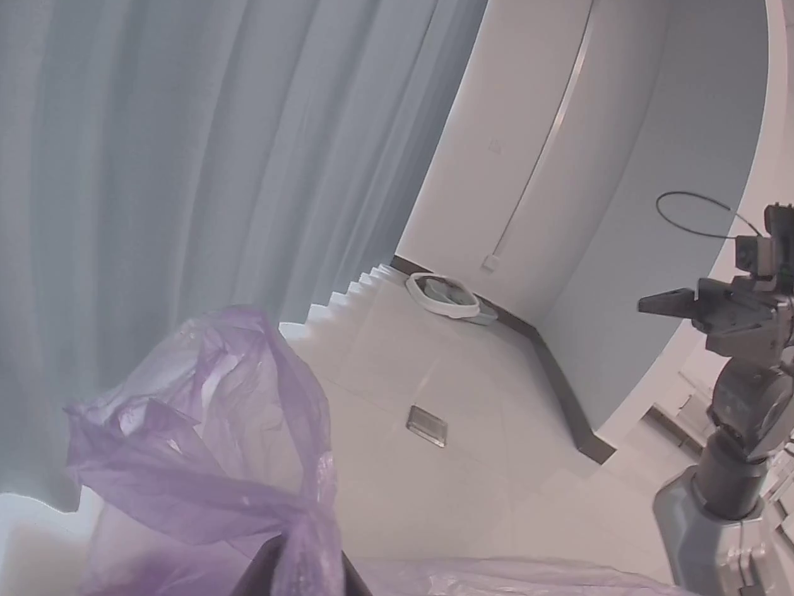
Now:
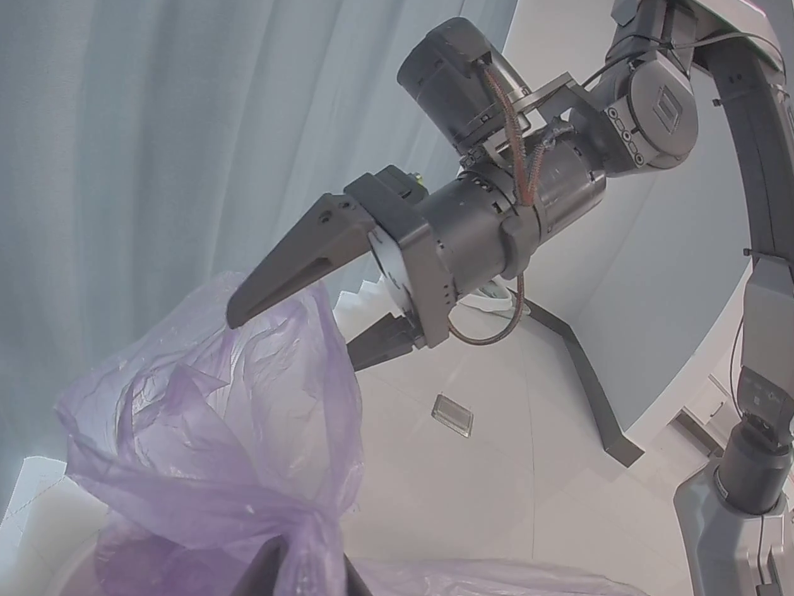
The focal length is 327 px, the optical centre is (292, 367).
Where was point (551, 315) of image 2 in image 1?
[517, 319]
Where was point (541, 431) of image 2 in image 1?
[514, 435]
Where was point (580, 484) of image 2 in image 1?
[556, 485]
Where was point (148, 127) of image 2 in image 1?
[110, 148]
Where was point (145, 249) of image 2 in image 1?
[110, 274]
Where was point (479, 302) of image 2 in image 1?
[447, 309]
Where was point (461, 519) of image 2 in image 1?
[441, 531]
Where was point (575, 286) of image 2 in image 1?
[540, 290]
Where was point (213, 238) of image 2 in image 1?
[180, 262]
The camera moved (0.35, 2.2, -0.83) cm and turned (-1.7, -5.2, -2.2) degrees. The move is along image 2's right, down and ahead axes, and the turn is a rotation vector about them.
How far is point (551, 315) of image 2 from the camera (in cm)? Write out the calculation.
In image 1: (517, 319)
Lens distortion: too large to triangulate
Depth ≈ 172.0 cm
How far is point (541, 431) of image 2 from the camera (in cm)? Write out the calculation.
In image 1: (514, 435)
Lens distortion: too large to triangulate
Depth ≈ 87.5 cm
